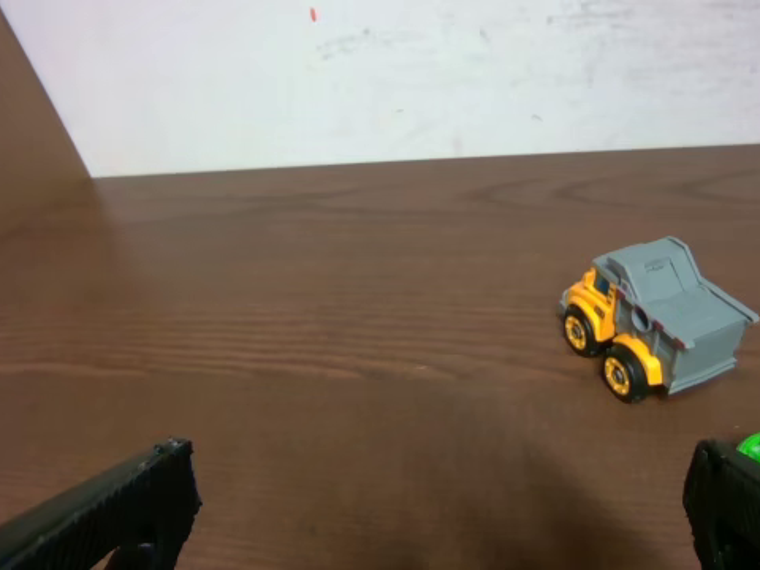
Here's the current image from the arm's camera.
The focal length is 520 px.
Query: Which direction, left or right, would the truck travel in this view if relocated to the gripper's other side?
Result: left
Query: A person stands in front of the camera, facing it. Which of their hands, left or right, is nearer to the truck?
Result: left
